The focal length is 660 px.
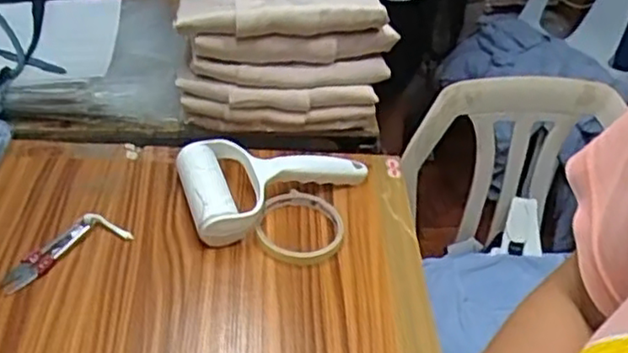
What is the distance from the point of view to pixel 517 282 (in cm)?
114.6

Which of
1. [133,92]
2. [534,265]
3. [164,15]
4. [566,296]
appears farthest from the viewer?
[534,265]

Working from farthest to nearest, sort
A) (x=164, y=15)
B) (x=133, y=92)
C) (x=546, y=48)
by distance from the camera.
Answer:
(x=546, y=48)
(x=164, y=15)
(x=133, y=92)

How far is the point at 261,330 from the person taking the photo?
21.99 inches

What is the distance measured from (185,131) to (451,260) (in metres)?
0.626

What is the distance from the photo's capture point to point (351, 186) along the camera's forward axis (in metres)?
0.698

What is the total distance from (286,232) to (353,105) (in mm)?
163

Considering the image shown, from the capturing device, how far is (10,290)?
0.557 meters

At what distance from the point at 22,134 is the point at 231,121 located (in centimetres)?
23.5

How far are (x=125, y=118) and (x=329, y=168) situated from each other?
232mm

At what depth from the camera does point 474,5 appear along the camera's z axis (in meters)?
2.118

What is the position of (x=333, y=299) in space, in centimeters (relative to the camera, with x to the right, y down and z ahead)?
(1.7, 10.9, 58.5)

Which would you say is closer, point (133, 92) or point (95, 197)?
point (95, 197)

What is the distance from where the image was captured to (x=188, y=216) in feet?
2.085

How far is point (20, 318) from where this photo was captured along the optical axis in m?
0.540

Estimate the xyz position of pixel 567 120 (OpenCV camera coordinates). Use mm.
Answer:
(411, -92, 1105)

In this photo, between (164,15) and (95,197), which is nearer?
(95,197)

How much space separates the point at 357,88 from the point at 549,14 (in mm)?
1630

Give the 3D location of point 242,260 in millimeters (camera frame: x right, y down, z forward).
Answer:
(-68, 80, 618)

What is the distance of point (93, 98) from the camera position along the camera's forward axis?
2.310ft

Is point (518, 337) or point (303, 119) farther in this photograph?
point (303, 119)

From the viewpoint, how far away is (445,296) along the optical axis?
112.8 centimetres

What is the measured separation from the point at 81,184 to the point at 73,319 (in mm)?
163
